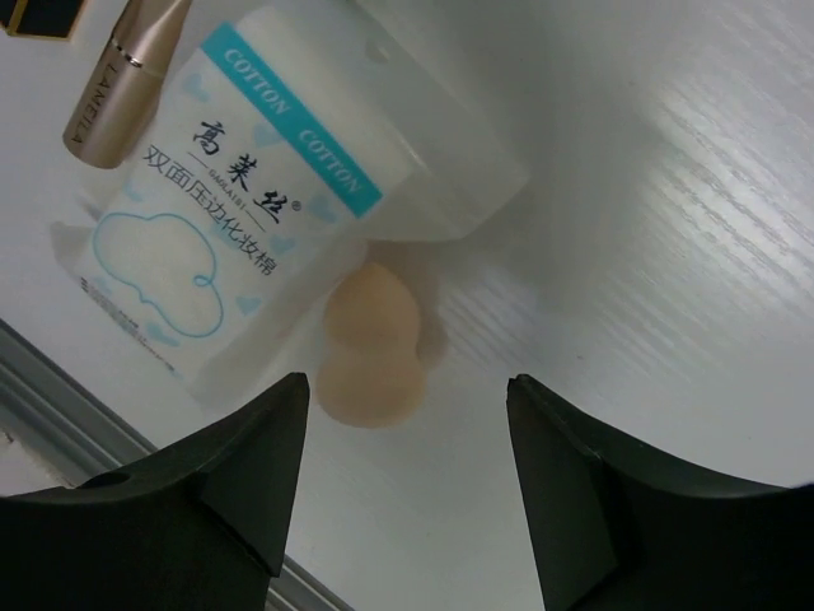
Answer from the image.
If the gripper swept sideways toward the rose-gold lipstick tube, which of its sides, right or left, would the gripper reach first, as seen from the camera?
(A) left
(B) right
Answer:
(B) right
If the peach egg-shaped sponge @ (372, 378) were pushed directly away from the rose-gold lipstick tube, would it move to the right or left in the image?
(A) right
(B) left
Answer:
(A) right
